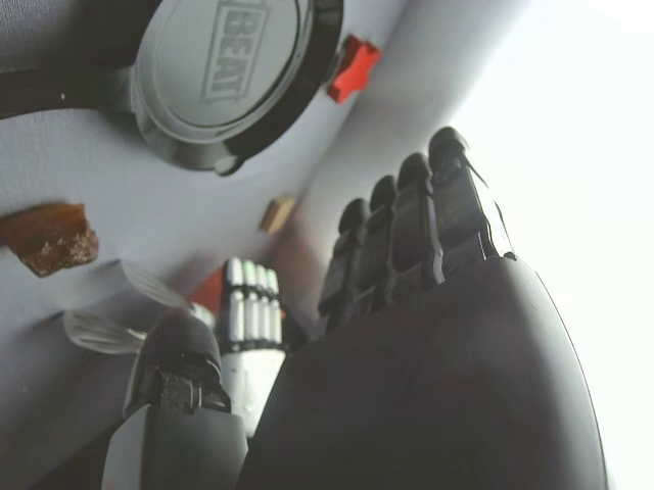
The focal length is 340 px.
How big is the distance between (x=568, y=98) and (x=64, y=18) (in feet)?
1.343

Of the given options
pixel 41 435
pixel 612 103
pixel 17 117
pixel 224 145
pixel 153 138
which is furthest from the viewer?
pixel 41 435

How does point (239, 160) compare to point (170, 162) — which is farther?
point (239, 160)

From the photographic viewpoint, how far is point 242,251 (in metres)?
0.493

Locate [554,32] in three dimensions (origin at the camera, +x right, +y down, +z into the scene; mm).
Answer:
(199, -223, 323)

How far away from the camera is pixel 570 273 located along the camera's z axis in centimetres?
42.7

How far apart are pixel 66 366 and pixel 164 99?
320mm

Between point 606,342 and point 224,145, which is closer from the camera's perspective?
point 224,145

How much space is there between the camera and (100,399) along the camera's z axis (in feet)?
1.614

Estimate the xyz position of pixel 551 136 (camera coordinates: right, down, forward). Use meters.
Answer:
(0.221, -0.137, 0.367)

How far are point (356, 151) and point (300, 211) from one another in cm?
14.2

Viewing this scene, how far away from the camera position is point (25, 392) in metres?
0.324

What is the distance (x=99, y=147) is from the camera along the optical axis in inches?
7.76

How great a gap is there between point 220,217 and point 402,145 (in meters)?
0.240

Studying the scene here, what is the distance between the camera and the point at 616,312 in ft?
1.390

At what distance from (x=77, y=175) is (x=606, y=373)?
62.2 cm

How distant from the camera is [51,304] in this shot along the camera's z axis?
0.867ft

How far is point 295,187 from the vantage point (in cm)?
47.1

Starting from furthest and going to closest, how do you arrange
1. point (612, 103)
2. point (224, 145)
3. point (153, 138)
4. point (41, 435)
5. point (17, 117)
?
point (41, 435) → point (612, 103) → point (224, 145) → point (153, 138) → point (17, 117)

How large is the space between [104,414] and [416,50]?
2.337ft

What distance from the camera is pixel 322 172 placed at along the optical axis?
490mm

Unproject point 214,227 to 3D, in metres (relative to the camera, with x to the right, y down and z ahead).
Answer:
(-0.151, -0.038, 0.376)

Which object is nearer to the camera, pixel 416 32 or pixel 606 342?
pixel 416 32
